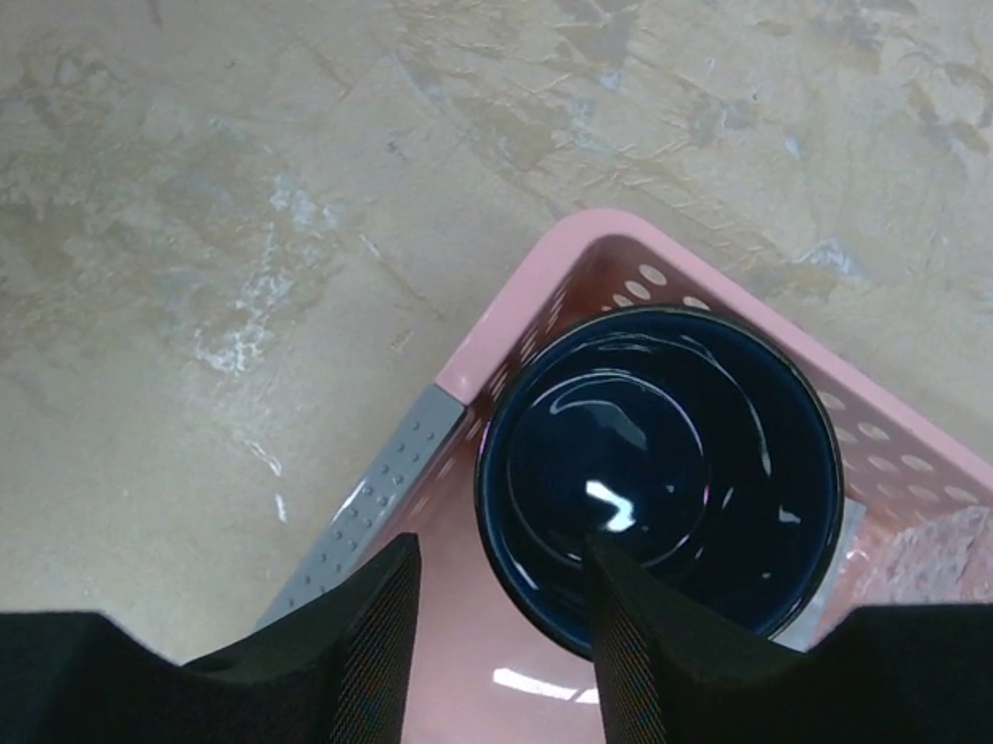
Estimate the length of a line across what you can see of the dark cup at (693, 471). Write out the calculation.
True span ≈ 8.8 cm
Edges: (474, 496), (840, 456)
Apparent span = √((840 - 474)² + (496 - 456)²) = 368 px
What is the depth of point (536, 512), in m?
0.239
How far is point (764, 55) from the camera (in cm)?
27.5
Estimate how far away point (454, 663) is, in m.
0.242
